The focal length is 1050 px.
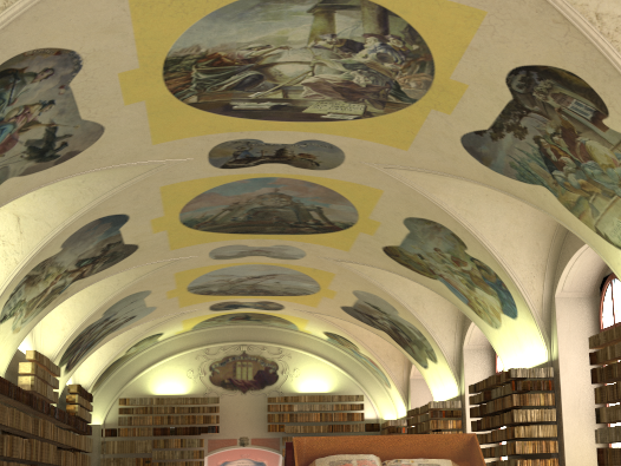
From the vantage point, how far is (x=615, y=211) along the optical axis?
15353mm

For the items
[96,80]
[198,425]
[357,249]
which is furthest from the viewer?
[198,425]

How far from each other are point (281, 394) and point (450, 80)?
24205mm

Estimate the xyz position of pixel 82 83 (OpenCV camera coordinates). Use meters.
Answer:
(-2.98, -1.96, 14.05)

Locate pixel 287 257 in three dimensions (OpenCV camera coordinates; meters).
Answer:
(-0.58, 0.64, 27.02)

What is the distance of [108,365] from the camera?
115ft

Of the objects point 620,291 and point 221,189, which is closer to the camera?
point 620,291

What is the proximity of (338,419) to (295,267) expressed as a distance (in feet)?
33.8

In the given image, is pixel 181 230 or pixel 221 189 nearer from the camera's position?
pixel 221 189

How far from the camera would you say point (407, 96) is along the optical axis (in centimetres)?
1557

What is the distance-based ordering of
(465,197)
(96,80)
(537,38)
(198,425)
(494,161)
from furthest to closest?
(198,425) > (465,197) > (494,161) > (96,80) > (537,38)

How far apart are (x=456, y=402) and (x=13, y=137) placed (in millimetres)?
16541

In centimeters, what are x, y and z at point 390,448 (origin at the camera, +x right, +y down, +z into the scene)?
(53, 143, 685)

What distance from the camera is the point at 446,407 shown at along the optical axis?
27.8 metres

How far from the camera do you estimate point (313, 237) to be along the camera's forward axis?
80.9 feet

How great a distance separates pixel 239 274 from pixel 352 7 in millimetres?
16689

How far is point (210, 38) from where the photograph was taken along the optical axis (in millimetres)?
13821

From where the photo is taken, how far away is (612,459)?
592 inches

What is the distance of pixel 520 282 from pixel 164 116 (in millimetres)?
8184

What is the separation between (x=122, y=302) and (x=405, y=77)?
49.9 ft

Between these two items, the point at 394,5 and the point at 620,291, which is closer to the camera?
the point at 394,5

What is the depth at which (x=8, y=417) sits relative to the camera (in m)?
20.4

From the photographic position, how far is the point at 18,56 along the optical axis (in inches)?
493
